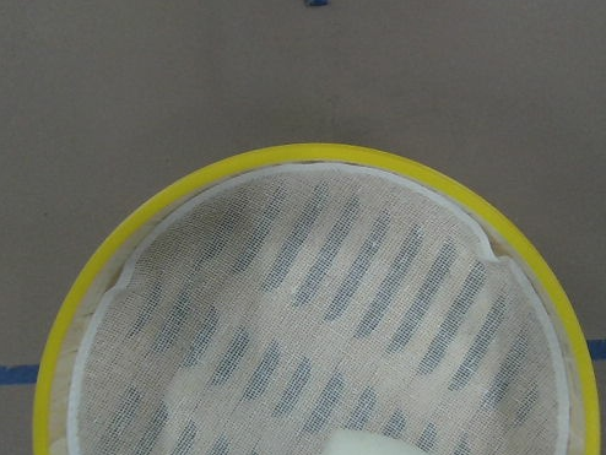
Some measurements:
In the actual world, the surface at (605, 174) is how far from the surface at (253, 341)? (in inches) Approx. 7.3 in
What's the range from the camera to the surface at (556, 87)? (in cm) Approx. 27.2 cm
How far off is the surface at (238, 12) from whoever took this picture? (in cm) Approx. 29.1 cm
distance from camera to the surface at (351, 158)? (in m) Approx. 0.225 m
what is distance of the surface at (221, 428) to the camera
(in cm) Approx. 25.8 cm
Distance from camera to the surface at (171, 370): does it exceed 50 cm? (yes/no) No
